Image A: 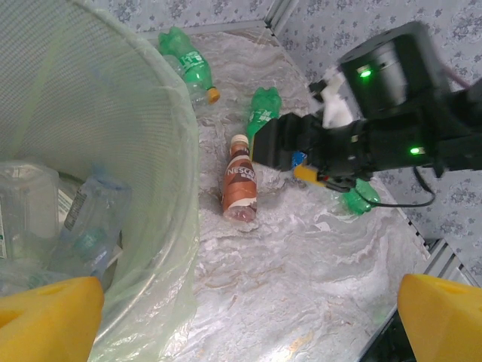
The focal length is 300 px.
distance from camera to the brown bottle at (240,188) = 465 mm.
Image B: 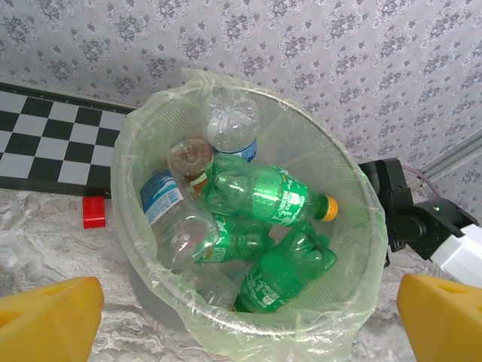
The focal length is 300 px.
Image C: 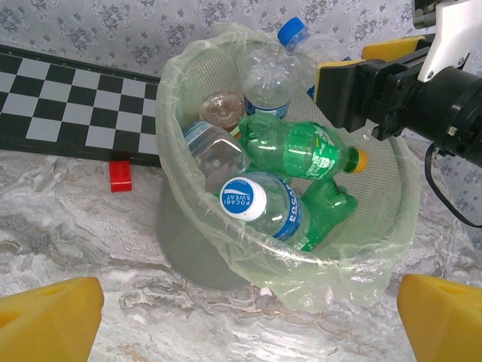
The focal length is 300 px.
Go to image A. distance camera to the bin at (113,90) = 244 mm.
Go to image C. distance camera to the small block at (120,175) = 482 mm.
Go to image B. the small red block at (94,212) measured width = 35 mm.
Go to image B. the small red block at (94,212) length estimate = 51 mm.
